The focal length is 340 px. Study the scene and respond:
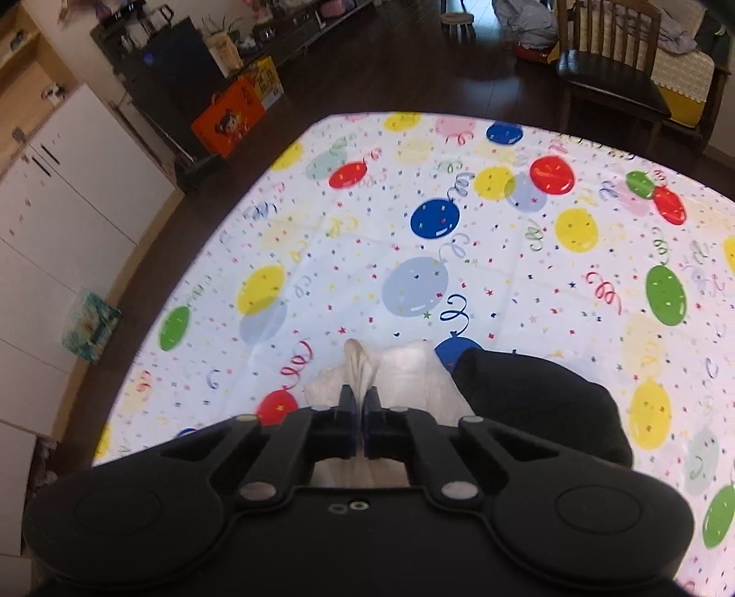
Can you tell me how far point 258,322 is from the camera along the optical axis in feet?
0.900

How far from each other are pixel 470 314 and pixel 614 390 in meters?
0.116

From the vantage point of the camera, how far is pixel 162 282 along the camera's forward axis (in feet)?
4.830

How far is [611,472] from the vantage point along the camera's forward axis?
0.051 metres

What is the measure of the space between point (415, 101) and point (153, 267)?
1.638m

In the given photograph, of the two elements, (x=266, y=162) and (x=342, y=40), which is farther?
(x=342, y=40)

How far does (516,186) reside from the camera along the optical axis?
263 millimetres

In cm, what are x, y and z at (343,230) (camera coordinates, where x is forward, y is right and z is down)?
(29.0, -1.5, -7.2)

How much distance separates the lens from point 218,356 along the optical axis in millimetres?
271

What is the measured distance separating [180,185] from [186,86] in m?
0.615

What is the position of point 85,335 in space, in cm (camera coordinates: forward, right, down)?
(133.2, -140.6, 11.3)

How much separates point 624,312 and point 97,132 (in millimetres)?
1973

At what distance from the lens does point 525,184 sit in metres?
0.260

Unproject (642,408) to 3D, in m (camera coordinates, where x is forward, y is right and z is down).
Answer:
(0.162, 0.186, 0.062)

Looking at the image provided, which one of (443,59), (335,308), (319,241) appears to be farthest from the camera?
(443,59)

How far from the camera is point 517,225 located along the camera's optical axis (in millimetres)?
246

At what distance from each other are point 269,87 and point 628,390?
2.454 m

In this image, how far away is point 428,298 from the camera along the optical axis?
241mm

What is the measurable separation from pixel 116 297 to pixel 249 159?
1070 mm

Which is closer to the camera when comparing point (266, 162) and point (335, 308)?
point (335, 308)

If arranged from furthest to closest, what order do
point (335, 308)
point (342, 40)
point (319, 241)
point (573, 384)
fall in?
point (342, 40) → point (319, 241) → point (335, 308) → point (573, 384)

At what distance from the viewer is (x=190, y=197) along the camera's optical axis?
5.657ft

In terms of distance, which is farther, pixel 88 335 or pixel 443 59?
pixel 443 59
